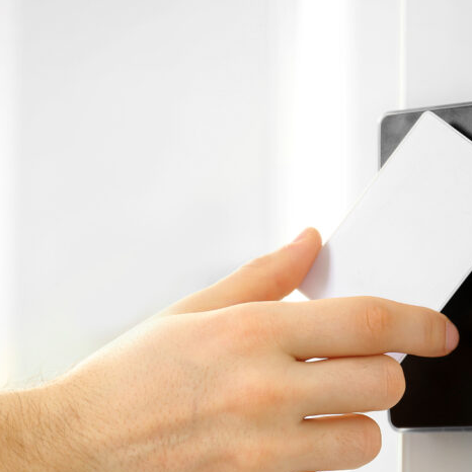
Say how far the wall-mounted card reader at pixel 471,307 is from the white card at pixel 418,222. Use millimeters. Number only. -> 41
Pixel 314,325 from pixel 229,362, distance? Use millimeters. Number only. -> 41
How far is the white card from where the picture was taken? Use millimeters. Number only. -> 297
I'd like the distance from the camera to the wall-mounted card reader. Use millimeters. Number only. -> 299
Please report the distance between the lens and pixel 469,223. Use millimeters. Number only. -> 286
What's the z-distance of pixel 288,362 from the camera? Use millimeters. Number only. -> 322
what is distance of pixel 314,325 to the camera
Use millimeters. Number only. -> 314
